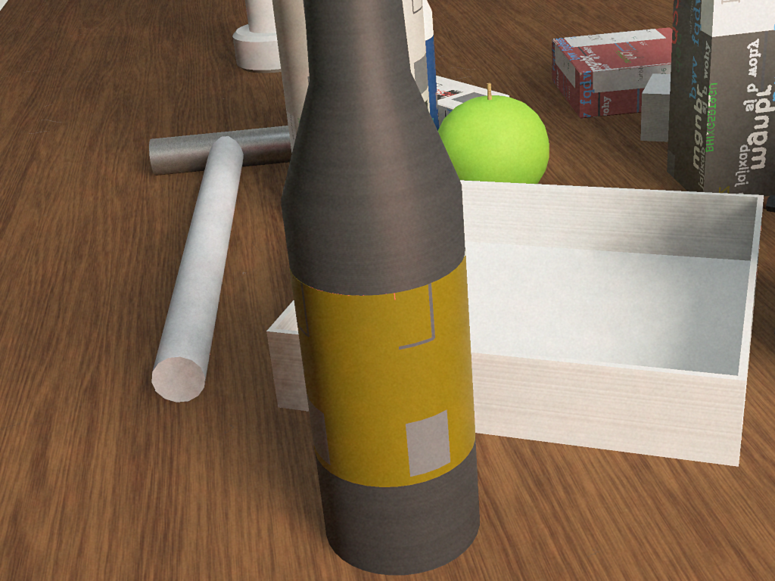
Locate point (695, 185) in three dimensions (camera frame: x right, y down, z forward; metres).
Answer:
(0.192, -0.065, 0.666)

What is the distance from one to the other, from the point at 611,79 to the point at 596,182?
0.467 ft

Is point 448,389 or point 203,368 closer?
point 448,389

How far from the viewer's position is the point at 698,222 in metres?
0.583

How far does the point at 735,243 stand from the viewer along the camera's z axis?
1.908 ft

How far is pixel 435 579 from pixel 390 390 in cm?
8.0

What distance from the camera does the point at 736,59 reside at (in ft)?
2.034

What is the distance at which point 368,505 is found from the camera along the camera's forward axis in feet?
1.237

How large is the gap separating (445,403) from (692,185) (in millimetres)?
367

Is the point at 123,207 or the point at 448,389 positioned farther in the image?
the point at 123,207

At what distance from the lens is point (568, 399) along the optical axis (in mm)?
442

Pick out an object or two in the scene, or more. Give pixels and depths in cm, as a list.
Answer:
- tray [602, 308]: 54.9 cm
- box [609, 69]: 81.2 cm

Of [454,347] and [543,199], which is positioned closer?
[454,347]

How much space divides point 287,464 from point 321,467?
0.232 ft

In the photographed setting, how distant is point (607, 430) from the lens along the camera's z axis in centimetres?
44.2

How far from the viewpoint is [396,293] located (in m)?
0.337

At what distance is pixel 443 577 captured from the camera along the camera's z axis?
0.386 metres

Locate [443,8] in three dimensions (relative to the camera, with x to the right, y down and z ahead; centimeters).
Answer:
(6.4, -31.8, 120.8)
